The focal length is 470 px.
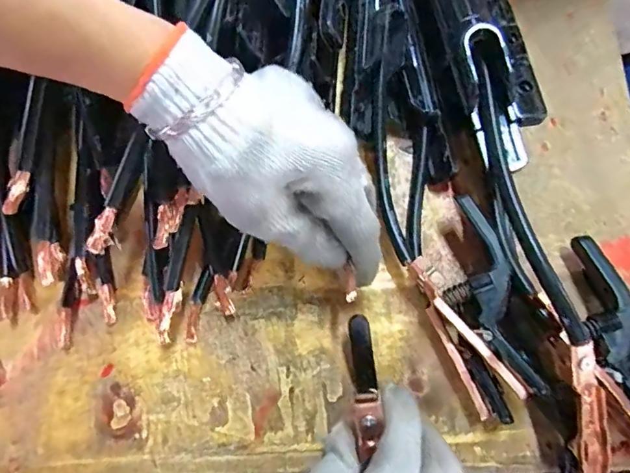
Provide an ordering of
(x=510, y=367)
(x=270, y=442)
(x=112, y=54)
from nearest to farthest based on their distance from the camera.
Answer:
(x=112, y=54), (x=510, y=367), (x=270, y=442)

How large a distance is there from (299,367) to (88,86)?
0.644 feet

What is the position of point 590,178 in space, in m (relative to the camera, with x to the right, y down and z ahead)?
(0.188, -0.039, 0.322)

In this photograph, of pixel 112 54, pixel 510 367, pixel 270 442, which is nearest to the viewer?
pixel 112 54

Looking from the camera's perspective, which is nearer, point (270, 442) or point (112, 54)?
point (112, 54)

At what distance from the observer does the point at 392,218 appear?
0.951 feet

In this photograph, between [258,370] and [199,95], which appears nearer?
[199,95]

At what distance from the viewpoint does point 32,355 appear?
303 millimetres

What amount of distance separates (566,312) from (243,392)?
0.19m

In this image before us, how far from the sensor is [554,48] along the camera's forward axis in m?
0.34

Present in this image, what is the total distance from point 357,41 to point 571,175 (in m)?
0.17

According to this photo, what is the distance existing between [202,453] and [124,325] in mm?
95

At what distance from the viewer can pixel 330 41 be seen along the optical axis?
29.0 cm

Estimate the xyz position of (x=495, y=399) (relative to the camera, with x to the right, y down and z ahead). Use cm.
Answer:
(10.5, 9.4, 27.2)

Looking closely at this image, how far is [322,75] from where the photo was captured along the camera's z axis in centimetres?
31.0

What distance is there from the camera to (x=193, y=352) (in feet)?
0.99

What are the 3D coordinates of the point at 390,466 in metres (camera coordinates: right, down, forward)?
(0.036, 0.109, 0.223)

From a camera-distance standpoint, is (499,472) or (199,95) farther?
(499,472)

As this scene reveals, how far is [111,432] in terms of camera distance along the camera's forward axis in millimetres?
290

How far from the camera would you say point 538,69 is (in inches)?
13.30

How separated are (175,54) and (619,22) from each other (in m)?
0.47

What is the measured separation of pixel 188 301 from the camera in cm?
30.6

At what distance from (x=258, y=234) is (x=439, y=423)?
0.548ft
